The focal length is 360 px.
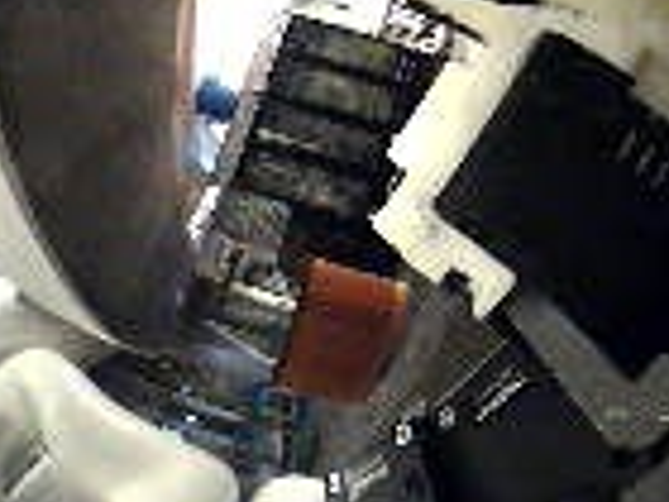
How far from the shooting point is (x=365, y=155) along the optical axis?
11.020ft

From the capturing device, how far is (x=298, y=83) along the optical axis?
122.65 inches

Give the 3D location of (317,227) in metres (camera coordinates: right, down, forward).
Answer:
(-0.155, -0.216, 3.402)

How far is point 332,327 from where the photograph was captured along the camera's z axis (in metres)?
2.800

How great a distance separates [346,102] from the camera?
3.208m

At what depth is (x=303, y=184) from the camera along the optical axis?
10.969 feet

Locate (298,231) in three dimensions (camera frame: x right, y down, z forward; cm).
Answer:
(-33.2, -16.9, 339.2)

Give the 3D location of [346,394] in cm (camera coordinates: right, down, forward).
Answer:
(10.1, 122.2, 308.7)

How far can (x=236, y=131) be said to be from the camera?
3.118 m

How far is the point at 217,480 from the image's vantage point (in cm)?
28.1

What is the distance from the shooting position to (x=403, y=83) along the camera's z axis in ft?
10.485

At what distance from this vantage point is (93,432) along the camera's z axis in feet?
0.846
